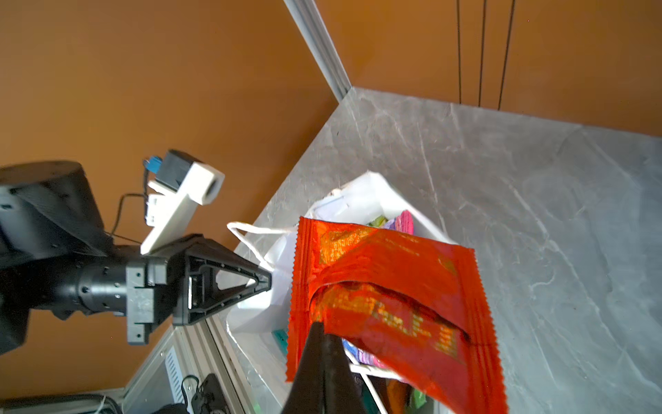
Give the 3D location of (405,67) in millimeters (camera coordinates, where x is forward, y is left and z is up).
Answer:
(518, -185, 278)

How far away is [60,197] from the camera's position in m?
0.179

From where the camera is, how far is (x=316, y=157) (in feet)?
2.144

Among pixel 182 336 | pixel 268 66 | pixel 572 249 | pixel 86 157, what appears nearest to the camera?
pixel 572 249

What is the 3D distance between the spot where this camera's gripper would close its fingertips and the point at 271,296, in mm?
157

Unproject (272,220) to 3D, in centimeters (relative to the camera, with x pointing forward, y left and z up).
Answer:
(63.0, 13.6, -5.1)

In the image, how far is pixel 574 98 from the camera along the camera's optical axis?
358 millimetres

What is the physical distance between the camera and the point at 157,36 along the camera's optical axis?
0.413 metres

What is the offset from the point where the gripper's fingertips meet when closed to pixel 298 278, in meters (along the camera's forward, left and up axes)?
(0.010, 0.010, 0.018)

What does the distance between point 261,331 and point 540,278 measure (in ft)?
1.240

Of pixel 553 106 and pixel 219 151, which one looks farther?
pixel 219 151

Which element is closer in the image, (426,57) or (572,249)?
(572,249)

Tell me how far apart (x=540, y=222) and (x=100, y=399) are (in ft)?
3.327

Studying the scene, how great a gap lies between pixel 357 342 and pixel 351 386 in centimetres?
2.3

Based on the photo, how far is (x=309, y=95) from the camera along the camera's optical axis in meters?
0.658

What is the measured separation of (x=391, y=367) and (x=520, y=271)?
1.206ft

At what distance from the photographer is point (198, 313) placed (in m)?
0.217

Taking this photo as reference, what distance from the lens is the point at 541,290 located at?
1.044 feet

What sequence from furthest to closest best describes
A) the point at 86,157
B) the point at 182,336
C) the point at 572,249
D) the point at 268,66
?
the point at 182,336
the point at 268,66
the point at 86,157
the point at 572,249

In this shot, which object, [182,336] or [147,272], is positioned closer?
[147,272]

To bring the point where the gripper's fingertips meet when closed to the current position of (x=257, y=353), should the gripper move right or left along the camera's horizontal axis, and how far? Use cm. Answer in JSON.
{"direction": "left", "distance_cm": 6.1}

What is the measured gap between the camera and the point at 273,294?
0.238 m

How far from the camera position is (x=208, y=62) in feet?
1.556

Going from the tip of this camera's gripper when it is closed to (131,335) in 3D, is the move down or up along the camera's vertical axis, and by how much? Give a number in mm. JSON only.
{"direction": "down", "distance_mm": 48}

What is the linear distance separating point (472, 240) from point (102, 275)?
0.473 metres

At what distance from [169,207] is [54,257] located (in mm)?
106

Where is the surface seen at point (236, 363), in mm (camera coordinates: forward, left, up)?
(503, 188, -330)
